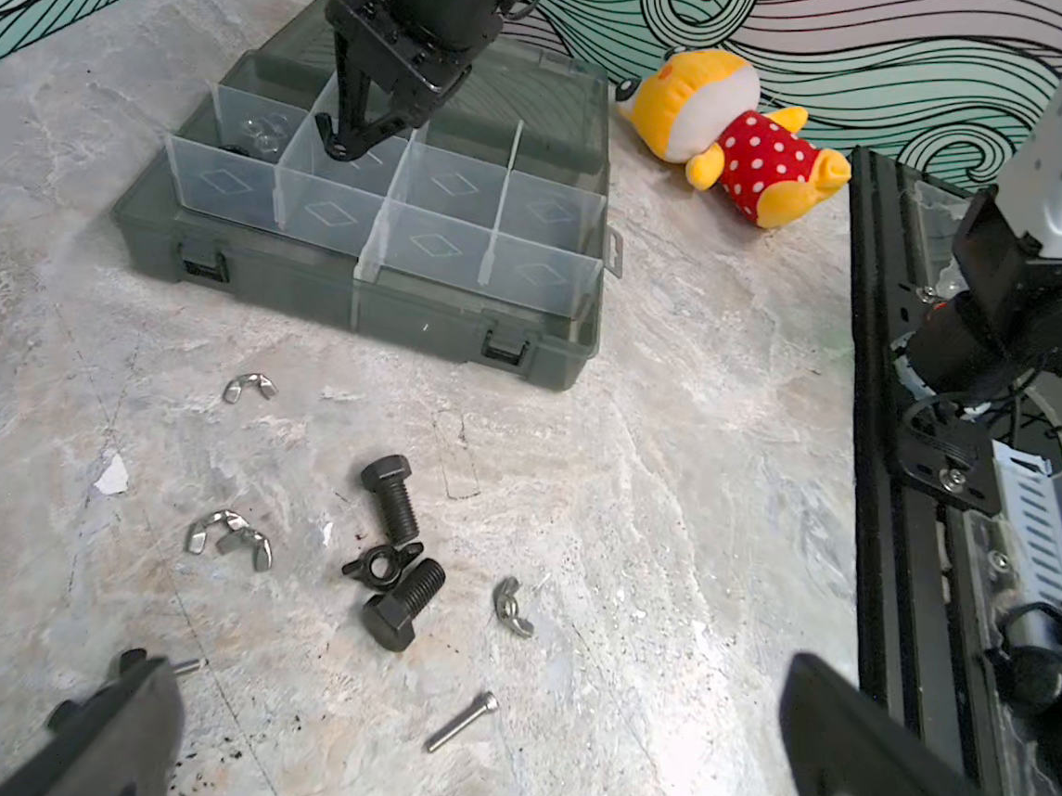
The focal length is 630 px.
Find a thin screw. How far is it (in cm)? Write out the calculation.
Pixel: (485, 705)
Edges: (426, 744), (494, 697)
Size in the image = sqrt((494 - 426)**2 + (744 - 697)**2) = 83 px
Physical size ~ 3.5 cm
Distance from the camera = focal length * physical size / size in the image = 630 * 3.5 / 83 = 26.6 cm
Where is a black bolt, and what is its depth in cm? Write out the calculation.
Pixel: (392, 608)
Edges: (373, 634), (445, 578)
Size in the image = sqrt((445 - 373)**2 + (634 - 578)**2) = 91 px
Physical size ~ 4.2 cm
Distance from the camera = focal length * physical size / size in the image = 630 * 4.2 / 91 = 29.1 cm
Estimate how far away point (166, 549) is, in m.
0.306
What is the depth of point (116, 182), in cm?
44.5
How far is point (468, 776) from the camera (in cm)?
27.3
